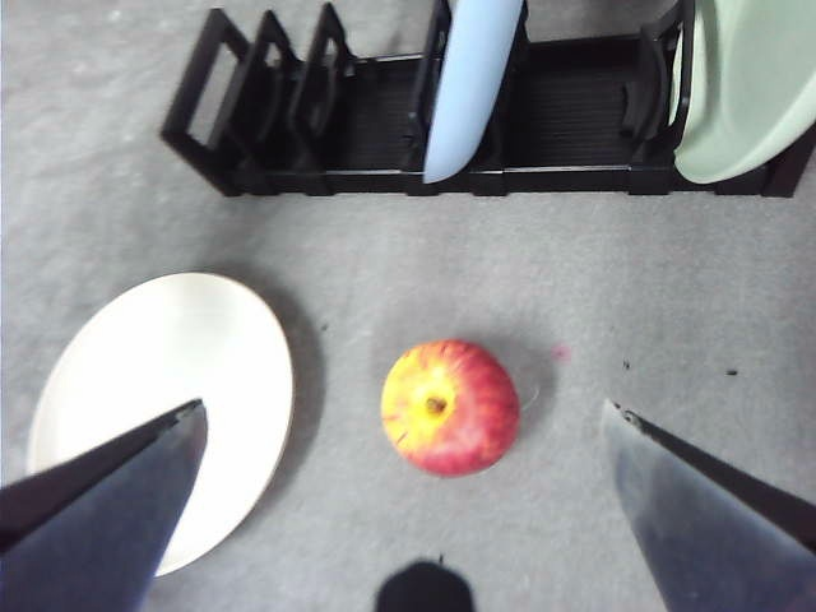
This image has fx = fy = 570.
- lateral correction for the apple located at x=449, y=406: right
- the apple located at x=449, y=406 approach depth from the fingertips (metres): 0.14
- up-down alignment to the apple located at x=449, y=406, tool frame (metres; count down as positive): 0.08
